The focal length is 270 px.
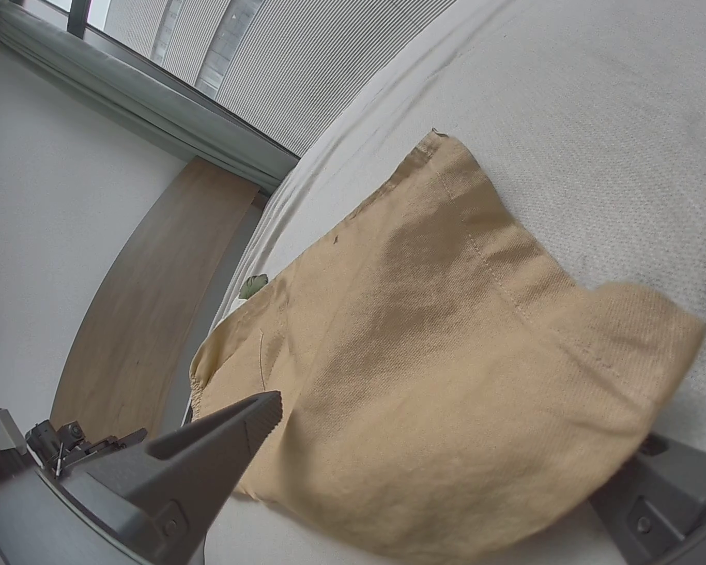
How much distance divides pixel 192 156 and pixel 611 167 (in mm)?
1576

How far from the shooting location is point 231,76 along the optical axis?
98.6cm

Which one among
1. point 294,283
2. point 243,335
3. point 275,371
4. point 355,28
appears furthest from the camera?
point 355,28

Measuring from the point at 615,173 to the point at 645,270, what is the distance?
0.148 ft

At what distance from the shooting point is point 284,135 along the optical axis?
47.55 inches

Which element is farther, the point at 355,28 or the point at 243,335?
the point at 355,28

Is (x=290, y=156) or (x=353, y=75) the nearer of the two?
(x=353, y=75)

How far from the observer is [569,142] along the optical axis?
92 mm

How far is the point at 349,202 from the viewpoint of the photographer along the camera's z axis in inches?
12.37

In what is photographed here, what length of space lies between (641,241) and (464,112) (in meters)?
0.183

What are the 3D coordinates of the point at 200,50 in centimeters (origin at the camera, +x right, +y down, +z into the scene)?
(-74.1, -99.7, 89.0)

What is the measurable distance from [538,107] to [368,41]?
3.443ft

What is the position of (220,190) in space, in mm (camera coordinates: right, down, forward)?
(-665, -437, 1245)

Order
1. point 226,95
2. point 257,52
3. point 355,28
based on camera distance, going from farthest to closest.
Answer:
point 226,95 → point 257,52 → point 355,28

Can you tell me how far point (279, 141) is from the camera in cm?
124.3

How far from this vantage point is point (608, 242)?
67 mm

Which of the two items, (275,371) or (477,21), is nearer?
(275,371)

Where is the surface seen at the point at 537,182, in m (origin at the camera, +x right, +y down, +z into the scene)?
(0.087, -0.048, 0.103)

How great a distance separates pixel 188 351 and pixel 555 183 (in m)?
1.144

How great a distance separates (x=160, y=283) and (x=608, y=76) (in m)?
1.265

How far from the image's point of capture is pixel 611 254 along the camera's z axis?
65 millimetres

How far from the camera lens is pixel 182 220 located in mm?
1095

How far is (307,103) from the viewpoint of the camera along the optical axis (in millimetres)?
1052
